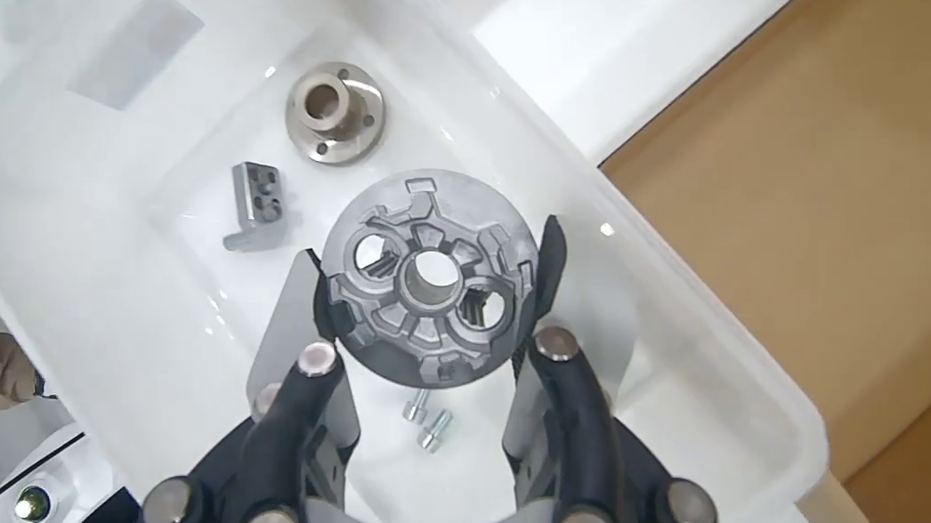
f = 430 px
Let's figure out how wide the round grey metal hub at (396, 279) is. Approx. 0.052 meters
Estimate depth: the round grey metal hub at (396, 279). Approx. 0.109 meters
